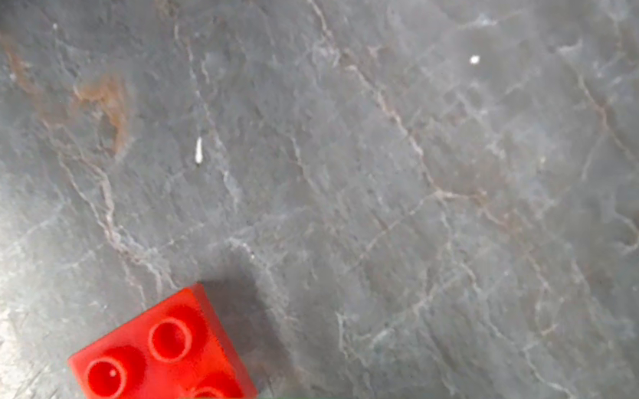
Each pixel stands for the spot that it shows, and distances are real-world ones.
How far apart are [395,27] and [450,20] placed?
14 mm

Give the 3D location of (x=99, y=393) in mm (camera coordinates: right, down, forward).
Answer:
(-48, 39, 104)

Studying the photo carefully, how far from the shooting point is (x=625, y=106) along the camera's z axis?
0.469 ft

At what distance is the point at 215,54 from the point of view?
134 millimetres

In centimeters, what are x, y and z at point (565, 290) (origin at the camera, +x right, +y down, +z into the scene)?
(6.1, 2.2, 13.7)

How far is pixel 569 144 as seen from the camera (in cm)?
14.1

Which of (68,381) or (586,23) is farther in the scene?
(586,23)

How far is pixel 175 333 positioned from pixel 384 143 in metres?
0.07

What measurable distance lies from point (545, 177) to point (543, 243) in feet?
0.05

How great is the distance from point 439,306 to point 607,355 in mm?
44

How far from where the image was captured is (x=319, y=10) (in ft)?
0.45

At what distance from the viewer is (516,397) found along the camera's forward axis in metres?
0.13

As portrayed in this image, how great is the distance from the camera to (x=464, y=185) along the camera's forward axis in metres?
0.14

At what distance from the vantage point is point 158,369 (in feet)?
0.36

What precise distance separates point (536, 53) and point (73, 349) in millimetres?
137

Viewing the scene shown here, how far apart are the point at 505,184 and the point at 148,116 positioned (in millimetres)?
92

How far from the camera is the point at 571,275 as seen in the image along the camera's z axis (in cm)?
13.8

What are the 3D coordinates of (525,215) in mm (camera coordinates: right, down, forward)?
(51, 5, 138)

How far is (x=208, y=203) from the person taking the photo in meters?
0.13
